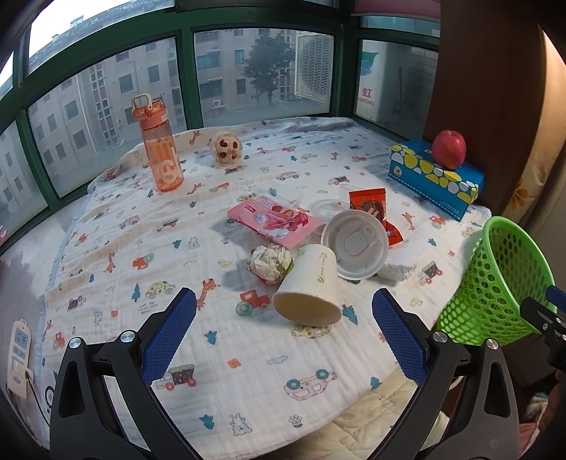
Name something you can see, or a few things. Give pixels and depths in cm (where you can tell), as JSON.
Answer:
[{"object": "crumpled foil ball", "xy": [271, 262], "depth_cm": 25.2}, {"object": "pink wrapper", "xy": [272, 221], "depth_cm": 33.0}, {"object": "paper cup", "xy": [308, 287], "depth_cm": 21.4}, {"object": "blue box", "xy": [435, 180], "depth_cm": 37.3}, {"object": "apple", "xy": [448, 149], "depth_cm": 32.9}, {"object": "orange water bottle", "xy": [159, 149]}]

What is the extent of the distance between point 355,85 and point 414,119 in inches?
19.95

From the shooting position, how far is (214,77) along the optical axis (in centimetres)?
55.6

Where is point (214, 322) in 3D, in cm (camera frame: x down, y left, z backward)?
(11.6, 8.8, -24.5)

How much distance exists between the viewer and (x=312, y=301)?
211mm

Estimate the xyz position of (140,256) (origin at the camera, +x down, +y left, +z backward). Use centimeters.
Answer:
(4.7, 25.2, -32.0)

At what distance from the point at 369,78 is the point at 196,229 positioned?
1105 millimetres

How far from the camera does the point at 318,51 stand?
2.138 ft

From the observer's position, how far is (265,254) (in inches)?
9.92

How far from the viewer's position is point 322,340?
8.90 inches

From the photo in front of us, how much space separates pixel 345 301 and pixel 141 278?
1.011ft

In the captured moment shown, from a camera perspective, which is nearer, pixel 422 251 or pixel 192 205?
pixel 422 251

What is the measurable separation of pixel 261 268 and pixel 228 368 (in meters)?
0.124

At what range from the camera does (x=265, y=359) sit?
0.694 ft

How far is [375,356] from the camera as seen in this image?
0.204m

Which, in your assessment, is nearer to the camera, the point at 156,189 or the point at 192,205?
the point at 192,205

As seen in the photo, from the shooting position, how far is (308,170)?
1.672ft

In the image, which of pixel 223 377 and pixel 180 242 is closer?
pixel 223 377
